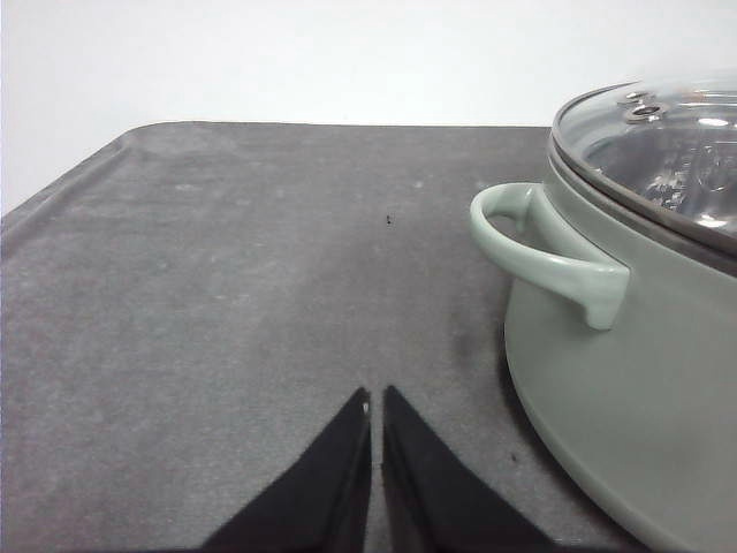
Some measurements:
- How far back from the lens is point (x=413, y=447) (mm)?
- 96 millimeters.
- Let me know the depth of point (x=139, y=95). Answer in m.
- 0.712 meters.
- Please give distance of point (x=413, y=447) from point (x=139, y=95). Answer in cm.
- 75.3 centimeters.
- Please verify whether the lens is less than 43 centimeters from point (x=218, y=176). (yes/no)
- No.
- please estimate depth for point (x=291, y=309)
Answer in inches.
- 14.3 inches.
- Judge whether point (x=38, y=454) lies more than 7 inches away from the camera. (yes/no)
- Yes.
